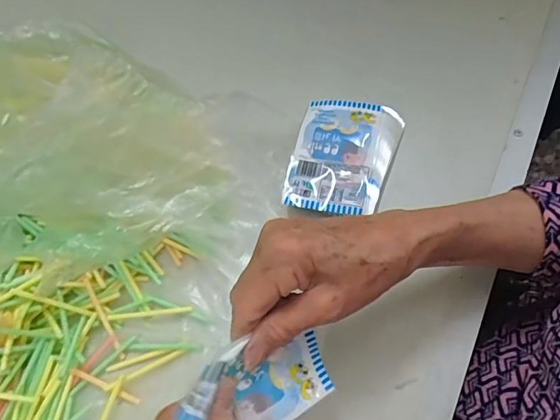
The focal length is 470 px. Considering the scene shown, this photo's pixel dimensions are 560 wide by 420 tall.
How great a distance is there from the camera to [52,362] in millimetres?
366

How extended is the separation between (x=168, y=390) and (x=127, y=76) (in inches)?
8.80

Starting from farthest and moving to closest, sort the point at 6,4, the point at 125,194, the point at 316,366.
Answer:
the point at 6,4
the point at 125,194
the point at 316,366

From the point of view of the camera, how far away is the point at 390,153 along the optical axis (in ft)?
1.29

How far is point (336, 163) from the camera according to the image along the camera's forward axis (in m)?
0.39

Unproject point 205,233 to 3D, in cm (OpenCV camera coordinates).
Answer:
(-5.5, 1.8, 36.7)

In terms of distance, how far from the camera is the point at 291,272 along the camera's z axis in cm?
24.9

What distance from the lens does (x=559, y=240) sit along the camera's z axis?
29.6 centimetres

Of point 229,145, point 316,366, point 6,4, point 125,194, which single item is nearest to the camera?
point 316,366

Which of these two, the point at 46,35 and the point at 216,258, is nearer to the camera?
the point at 216,258

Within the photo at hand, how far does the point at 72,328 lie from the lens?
14.90 inches

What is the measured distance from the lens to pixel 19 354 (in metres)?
0.36

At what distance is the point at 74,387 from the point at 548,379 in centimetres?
33.2

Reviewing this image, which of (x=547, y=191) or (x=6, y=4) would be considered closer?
(x=547, y=191)

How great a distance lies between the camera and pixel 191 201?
1.165ft

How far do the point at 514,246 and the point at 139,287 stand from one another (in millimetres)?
283

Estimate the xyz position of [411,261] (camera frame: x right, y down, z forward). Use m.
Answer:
(0.074, 0.029, 0.261)

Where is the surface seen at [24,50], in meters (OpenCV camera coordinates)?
(-0.204, -0.129, 0.410)

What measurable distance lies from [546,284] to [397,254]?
151 mm

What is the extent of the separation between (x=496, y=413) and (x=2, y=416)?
35.4 cm

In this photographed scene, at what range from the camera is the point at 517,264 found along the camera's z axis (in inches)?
12.06

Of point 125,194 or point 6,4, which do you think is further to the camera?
point 6,4

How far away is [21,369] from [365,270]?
27.4 cm
